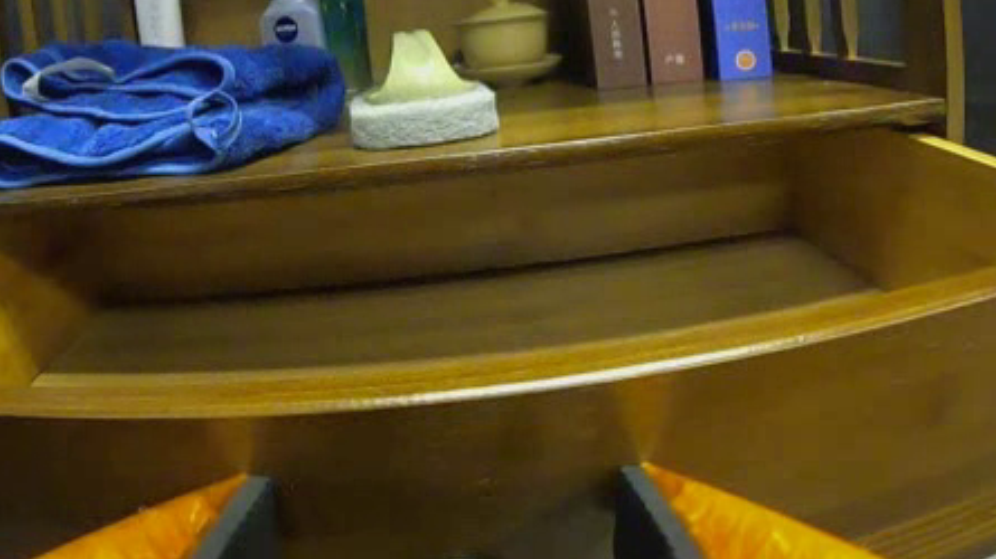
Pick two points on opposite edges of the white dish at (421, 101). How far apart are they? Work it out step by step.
Real size ≈ 6.1 cm
Edge pixels: (358, 95), (478, 81)
Size in pixels = √((478 − 358)² + (95 − 81)²) = 121 px
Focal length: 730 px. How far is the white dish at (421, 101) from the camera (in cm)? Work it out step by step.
Distance from the camera = focal length × real size ÷ size in pixels = 730 × 6.1 ÷ 121 = 36.8 cm
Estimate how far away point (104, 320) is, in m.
0.444
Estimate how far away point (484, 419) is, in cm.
13.4
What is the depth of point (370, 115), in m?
0.357
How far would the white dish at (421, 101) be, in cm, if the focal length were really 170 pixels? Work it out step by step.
Distance from the camera = focal length × real size ÷ size in pixels = 170 × 6.1 ÷ 121 = 8.6 cm
